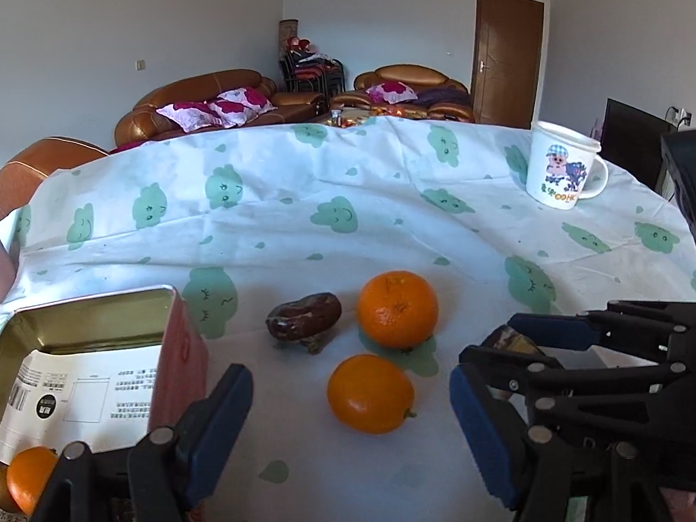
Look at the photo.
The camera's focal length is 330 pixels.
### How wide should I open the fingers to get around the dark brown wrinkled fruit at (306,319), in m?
That'd be about 0.028 m.

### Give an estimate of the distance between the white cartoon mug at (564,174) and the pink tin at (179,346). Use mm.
Somewhere around 420 mm.

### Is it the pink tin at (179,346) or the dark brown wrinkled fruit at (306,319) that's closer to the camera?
The pink tin is nearer the lens.

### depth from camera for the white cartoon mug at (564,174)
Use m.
It's roughly 0.322 m from the lens.

